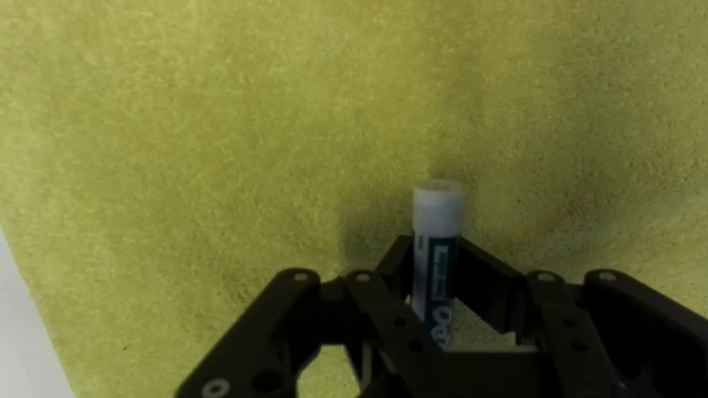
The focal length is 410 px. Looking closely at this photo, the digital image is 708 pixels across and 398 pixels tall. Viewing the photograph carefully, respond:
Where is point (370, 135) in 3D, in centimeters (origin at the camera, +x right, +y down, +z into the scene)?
(0.6, -2.8, 16.9)

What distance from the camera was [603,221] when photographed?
18.5 centimetres

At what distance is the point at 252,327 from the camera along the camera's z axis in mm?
102

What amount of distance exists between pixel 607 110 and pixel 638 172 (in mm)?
32

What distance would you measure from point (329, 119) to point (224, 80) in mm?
44

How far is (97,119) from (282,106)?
0.074 meters

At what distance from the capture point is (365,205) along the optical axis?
177 mm

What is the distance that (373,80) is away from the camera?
0.536 feet

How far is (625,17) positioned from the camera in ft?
0.530

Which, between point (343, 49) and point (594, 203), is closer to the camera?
point (343, 49)

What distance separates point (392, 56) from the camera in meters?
0.161

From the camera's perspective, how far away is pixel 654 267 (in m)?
0.192

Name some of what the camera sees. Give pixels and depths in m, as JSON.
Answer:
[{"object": "marker", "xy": [436, 252], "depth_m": 0.150}]

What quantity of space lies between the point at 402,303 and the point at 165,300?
0.128m

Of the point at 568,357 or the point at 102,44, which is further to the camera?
the point at 102,44

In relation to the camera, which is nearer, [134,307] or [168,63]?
[168,63]

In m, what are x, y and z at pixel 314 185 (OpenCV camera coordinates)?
(-0.017, -0.007, 0.173)

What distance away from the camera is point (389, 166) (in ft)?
0.568
